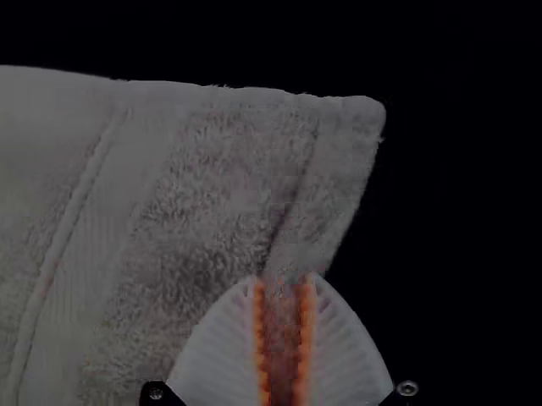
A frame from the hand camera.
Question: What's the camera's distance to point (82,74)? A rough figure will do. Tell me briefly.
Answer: It's about 19 cm away.

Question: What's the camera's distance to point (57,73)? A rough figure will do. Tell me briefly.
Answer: It's about 19 cm away.

